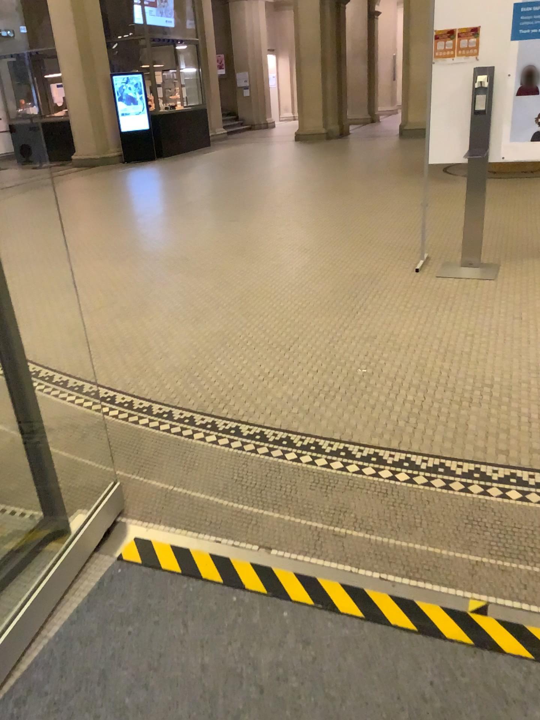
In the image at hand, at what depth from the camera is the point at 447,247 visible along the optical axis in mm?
4828

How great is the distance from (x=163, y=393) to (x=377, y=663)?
173 centimetres

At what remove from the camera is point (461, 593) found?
1.67 metres

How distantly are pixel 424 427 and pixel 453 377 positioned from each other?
487mm

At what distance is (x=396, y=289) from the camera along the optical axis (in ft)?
13.4

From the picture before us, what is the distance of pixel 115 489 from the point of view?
2.09m

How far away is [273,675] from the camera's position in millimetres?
1480

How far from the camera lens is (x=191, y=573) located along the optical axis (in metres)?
1.81

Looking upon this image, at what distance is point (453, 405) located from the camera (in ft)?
8.58

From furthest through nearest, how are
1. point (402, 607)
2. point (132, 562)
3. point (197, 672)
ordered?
point (132, 562)
point (402, 607)
point (197, 672)

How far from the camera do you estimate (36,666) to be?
5.07 ft

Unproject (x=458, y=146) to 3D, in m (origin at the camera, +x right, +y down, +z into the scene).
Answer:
(1.32, -1.43, 4.15)

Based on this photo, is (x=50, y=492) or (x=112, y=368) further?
(x=112, y=368)

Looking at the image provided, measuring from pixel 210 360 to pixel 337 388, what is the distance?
2.51 ft

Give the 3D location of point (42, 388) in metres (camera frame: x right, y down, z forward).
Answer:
(-1.18, 0.19, 3.11)

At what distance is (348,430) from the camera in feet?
8.18

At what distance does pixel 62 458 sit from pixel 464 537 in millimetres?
1592

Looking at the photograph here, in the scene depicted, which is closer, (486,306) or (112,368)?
(112,368)

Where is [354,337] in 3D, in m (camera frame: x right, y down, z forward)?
(0.48, -0.08, 3.37)

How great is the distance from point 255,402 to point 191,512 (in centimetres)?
79

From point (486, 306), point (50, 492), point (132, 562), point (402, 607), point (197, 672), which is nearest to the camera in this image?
point (197, 672)

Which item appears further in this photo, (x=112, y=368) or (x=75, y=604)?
(x=112, y=368)

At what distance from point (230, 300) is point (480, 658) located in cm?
296
